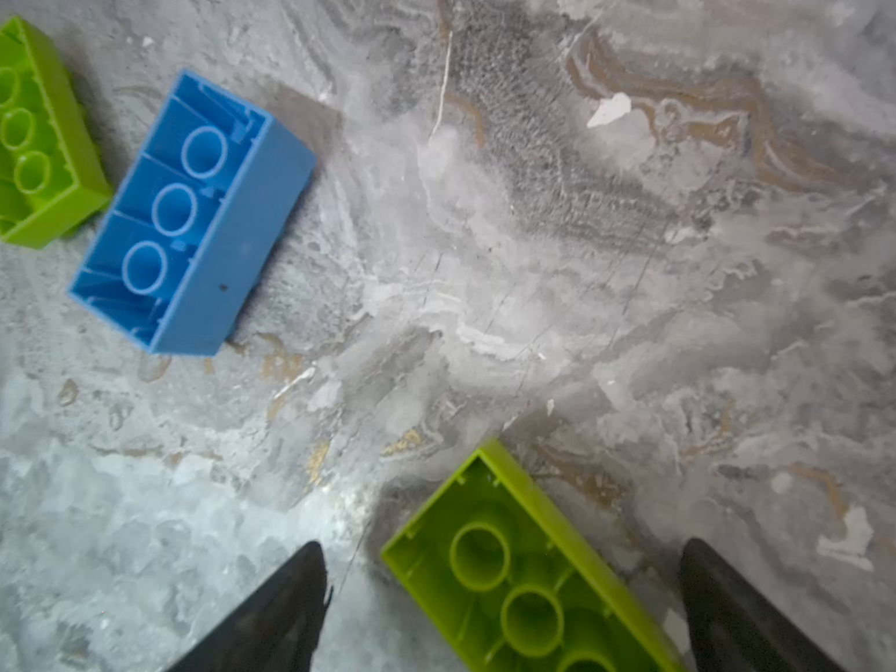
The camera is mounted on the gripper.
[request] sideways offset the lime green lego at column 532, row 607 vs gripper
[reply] right by 0.6 centimetres
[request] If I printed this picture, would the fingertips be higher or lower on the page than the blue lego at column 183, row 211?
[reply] lower
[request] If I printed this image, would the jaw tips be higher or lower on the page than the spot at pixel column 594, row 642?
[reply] higher
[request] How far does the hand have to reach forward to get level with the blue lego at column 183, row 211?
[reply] 4.7 centimetres
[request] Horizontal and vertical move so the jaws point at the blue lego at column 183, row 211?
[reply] left by 9.0 centimetres / up by 7.0 centimetres
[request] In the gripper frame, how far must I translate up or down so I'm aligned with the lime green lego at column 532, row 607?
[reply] down by 0.2 centimetres
